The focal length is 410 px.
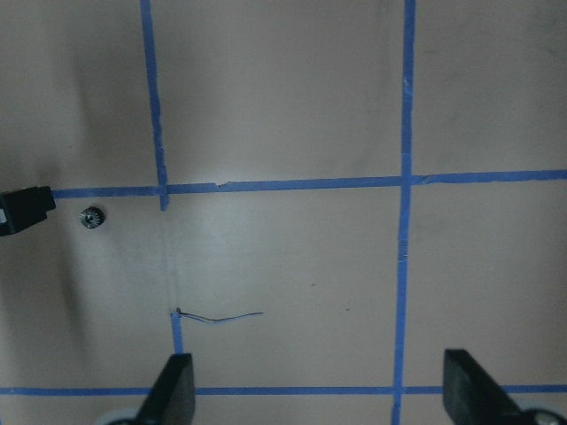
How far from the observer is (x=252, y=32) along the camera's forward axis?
1.266ft

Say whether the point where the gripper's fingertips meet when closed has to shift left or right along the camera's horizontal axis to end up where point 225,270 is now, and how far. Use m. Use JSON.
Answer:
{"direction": "left", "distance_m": 0.076}

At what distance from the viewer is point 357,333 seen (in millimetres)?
453

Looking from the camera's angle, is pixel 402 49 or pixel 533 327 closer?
pixel 402 49

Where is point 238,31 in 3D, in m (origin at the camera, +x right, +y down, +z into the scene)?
(-0.044, -0.170, 0.386)

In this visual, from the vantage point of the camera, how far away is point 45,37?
0.397 m

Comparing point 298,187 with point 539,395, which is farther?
point 539,395

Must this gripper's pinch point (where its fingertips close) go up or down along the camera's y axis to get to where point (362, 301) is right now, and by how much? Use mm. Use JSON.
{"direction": "down", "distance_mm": 38}

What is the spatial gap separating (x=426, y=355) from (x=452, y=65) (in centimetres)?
30.3

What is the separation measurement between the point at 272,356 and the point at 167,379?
1.174 feet

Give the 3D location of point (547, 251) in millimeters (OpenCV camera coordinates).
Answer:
(267, 40, 419)

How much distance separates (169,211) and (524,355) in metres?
0.414

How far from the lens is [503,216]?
1.356ft

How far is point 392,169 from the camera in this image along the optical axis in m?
0.409

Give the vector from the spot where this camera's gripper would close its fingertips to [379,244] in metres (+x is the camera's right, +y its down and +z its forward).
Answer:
(0.086, -0.024, 0.267)

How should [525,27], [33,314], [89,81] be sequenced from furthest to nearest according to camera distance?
[33,314] → [89,81] → [525,27]

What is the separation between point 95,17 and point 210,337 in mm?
349

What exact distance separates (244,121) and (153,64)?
102 millimetres

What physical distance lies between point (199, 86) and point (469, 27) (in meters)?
0.257

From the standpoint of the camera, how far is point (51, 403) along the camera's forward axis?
49.6cm

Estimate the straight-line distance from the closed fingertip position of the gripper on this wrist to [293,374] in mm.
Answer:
334

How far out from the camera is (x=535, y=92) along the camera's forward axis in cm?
38.4

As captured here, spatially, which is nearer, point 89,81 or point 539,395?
point 89,81

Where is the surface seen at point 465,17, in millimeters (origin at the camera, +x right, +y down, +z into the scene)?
(164, -178, 373)

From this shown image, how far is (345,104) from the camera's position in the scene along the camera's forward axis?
0.397m

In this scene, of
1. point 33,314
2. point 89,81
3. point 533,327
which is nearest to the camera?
point 89,81

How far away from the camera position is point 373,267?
434mm
